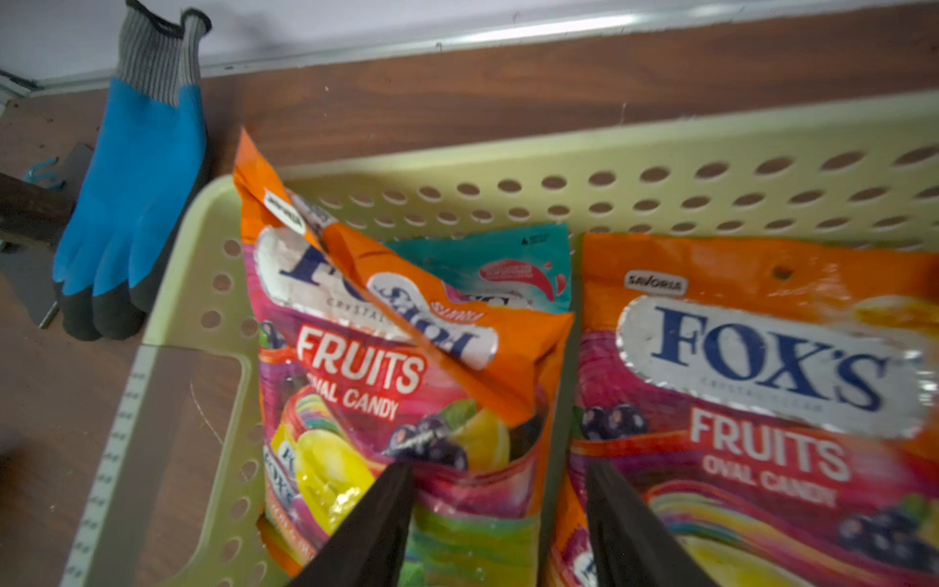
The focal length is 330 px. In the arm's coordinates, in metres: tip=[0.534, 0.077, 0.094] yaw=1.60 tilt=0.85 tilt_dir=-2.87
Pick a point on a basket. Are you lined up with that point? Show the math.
Basket: at (172, 275)
Going straight down, the gripper lands at: (484, 483)
Error right in the image ≈ -0.124 m
Error up in the image ≈ 0.066 m
Image right, in the arm's axes = (cos(yaw), sin(yaw)) = (cos(1.60), sin(1.60)) = (-0.029, 1.000)
Image up, in the arm's axes = (-sin(yaw), cos(yaw)) = (-1.000, -0.029)
Move = error right × image right + error up × image up = -0.124 × (-0.029, 1.000) + 0.066 × (-1.000, -0.029) = (-0.062, -0.126) m
Target = tip + move = (0.534, 0.077) + (-0.062, -0.126) = (0.472, -0.049) m
Length of the move = √((-0.062)² + (-0.126)²) = 0.140 m
Lined up (within 0.02 m)? 0.140 ≥ 0.02, so no
